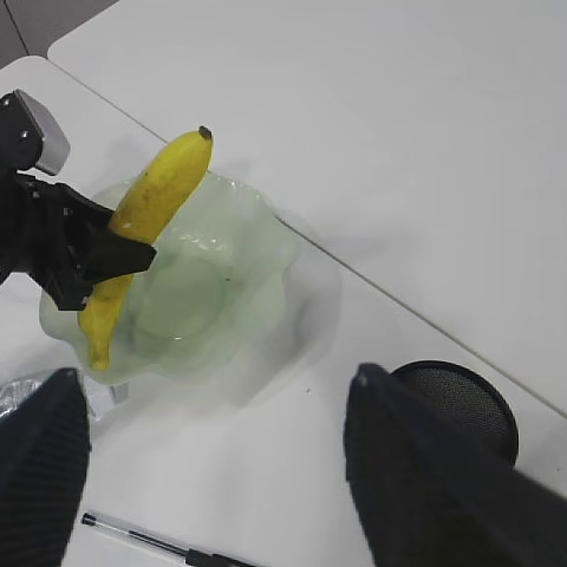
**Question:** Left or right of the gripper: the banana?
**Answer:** Left

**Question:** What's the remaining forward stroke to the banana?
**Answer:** About 10 inches

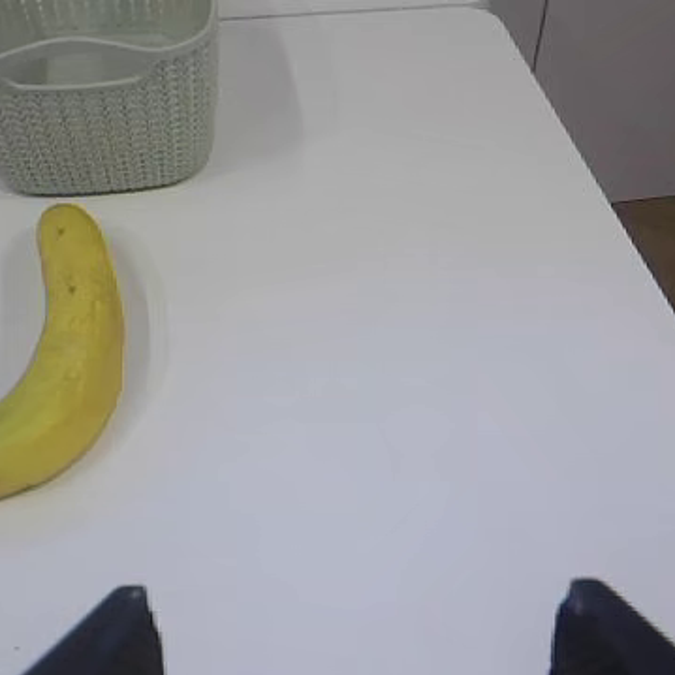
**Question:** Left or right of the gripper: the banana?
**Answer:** Left

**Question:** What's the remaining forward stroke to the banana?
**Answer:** About 10 inches

